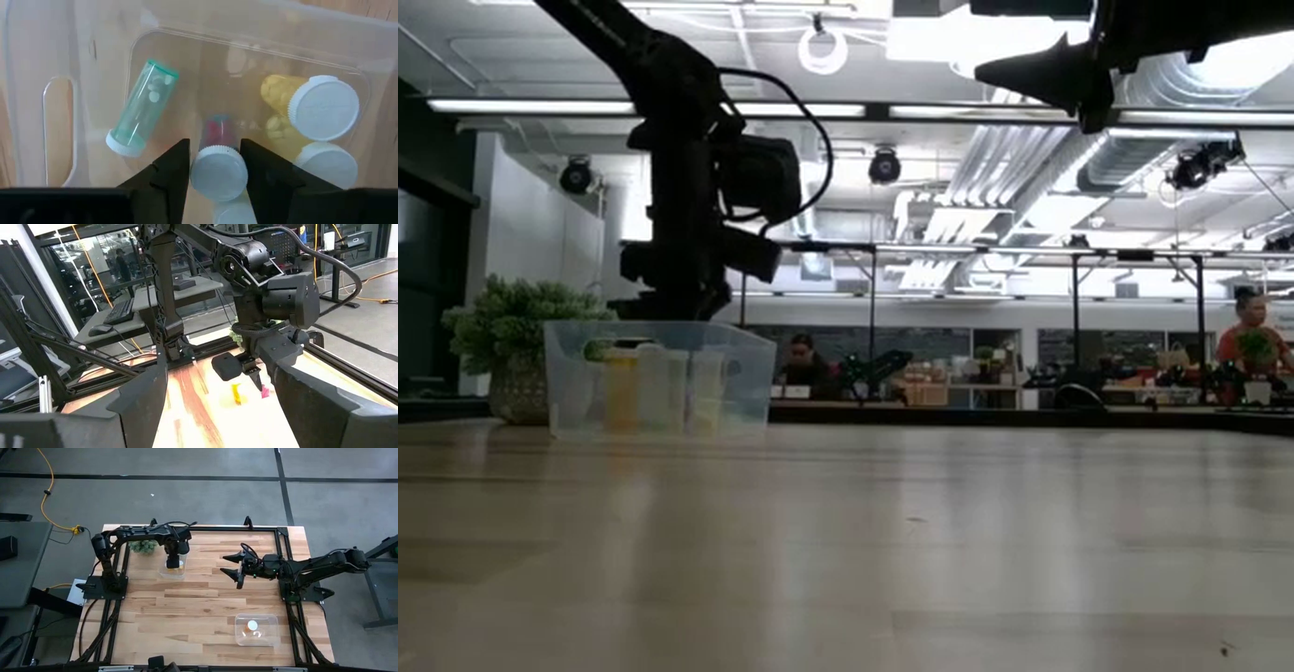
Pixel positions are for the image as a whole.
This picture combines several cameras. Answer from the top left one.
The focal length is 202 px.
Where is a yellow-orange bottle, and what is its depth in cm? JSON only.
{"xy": [311, 106], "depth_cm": 8.1}
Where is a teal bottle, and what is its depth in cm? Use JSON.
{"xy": [140, 107], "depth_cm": 13.5}
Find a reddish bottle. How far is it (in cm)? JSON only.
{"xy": [217, 169], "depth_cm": 8.8}
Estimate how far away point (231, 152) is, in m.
0.088
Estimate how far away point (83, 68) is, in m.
0.143
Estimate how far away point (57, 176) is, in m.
0.170
